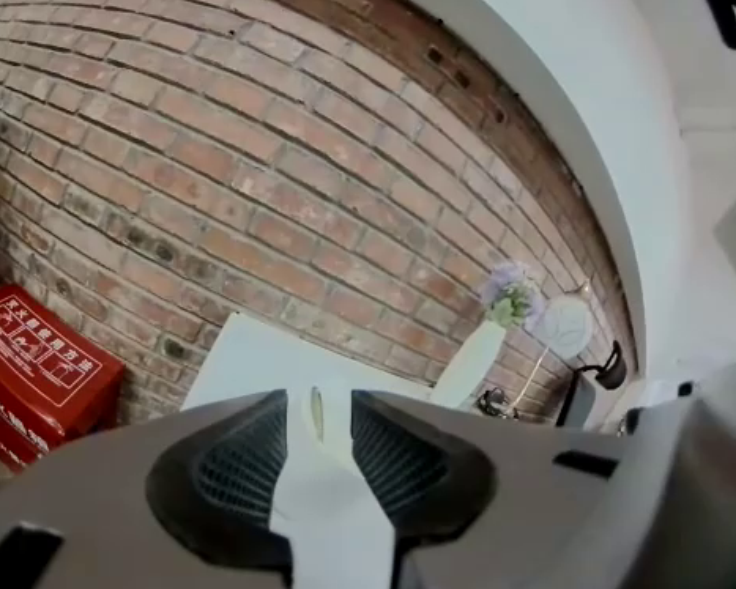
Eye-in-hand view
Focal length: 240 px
The distance from the camera to the surface at (199, 301) comes out to 36.0 cm.
The surface at (120, 257) is at a depth of 28.4 cm.
Seen from the camera, the surface at (498, 432) lies at a depth of 6.3 cm.
Seen from the camera, the surface at (216, 211) lies at a depth of 32.5 cm.
The photo places the surface at (341, 320) at a depth of 46.1 cm.
The distance from the camera to the surface at (317, 145) comes out to 34.6 cm.
